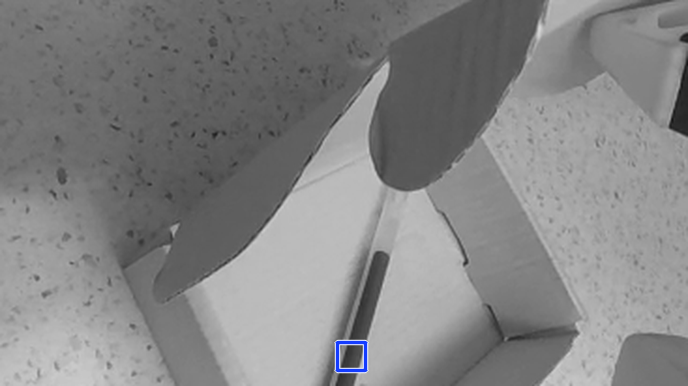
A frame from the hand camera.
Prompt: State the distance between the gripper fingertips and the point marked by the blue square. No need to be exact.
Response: 7 in

